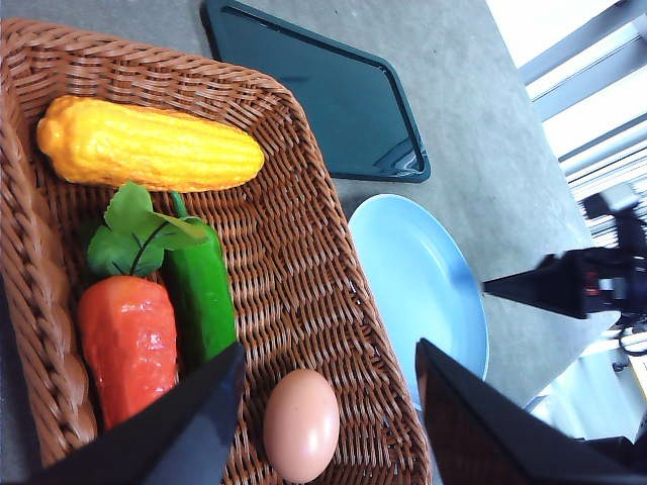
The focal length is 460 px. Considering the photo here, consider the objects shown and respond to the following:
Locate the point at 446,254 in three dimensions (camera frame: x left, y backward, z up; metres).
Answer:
(-0.119, -0.496, -0.013)

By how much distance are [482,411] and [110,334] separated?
6.90 inches

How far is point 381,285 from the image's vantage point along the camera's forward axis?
423mm

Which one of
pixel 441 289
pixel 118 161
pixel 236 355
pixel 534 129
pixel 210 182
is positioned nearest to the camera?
pixel 236 355

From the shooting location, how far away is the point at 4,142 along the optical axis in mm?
187

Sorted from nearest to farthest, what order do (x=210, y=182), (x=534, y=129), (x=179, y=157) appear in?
(x=179, y=157) → (x=210, y=182) → (x=534, y=129)

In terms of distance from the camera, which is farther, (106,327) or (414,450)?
(414,450)

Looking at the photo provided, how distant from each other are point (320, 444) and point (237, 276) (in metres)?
0.116

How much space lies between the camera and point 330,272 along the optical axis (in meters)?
0.313

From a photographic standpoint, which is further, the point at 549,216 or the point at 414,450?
the point at 549,216

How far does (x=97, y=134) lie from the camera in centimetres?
22.2

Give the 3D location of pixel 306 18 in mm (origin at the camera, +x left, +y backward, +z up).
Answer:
(32, -504, 244)

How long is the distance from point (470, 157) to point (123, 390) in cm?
58.6

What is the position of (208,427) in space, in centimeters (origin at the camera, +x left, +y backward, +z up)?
(2.6, -9.5, -3.8)

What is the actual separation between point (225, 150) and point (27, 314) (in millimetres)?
146

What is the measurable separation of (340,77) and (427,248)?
0.683ft

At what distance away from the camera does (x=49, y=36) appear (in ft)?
0.723

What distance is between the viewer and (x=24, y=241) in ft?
0.591

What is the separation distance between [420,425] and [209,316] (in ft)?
0.493

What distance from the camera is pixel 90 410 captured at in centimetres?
19.5

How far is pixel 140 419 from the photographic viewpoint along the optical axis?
84mm

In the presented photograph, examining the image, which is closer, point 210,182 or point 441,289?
point 210,182

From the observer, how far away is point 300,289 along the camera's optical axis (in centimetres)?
31.9
